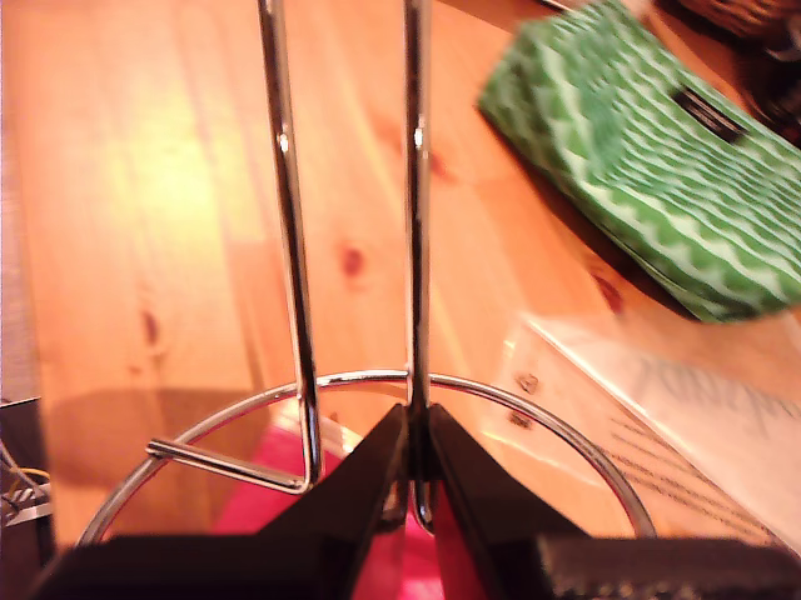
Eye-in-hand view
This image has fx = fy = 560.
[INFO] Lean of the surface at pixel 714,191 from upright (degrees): 71
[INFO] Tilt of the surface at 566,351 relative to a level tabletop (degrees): 0
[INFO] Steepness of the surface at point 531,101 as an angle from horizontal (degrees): 86
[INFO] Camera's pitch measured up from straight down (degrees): 30
